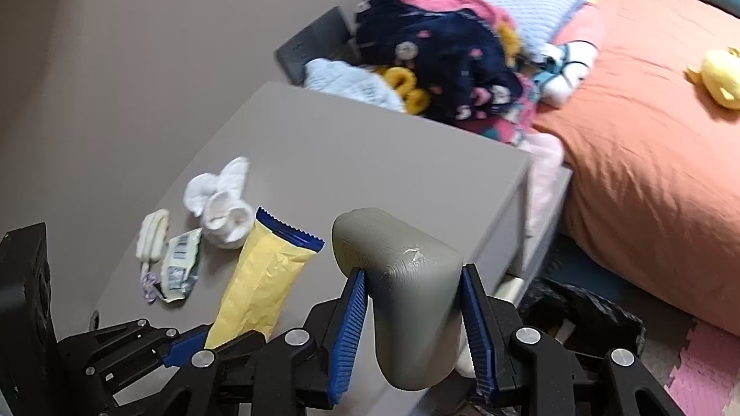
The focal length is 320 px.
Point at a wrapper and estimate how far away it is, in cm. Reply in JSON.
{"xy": [261, 273], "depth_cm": 15.3}
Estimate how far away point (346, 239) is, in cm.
13.2
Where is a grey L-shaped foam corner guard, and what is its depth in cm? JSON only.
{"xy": [408, 279], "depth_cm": 10.5}
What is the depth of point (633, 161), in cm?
55.5
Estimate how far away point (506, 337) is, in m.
0.08
